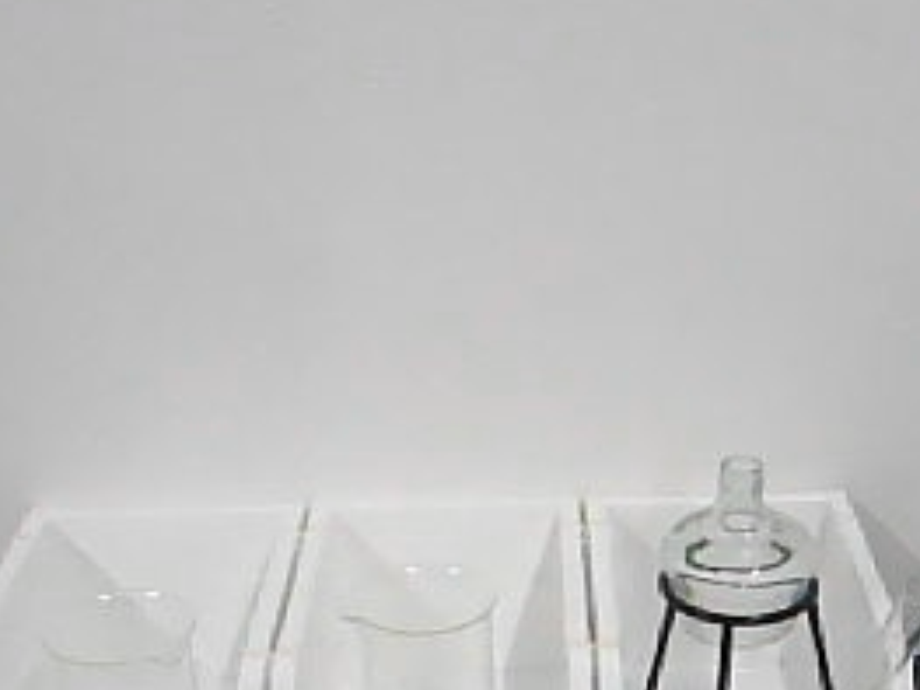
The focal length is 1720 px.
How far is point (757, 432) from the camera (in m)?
0.994
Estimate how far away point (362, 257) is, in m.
0.937
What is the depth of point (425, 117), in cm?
90.9
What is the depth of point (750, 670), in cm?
102.5
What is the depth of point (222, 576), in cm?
98.9
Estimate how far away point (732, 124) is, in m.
0.920
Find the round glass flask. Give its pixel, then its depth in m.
(743, 576), 0.899 m
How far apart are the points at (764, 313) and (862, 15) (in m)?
0.167
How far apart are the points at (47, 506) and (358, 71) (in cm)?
30.7
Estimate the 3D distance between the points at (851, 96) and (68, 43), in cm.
40.9
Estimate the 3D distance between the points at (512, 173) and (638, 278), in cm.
9.0
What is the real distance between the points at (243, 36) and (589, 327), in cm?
23.9
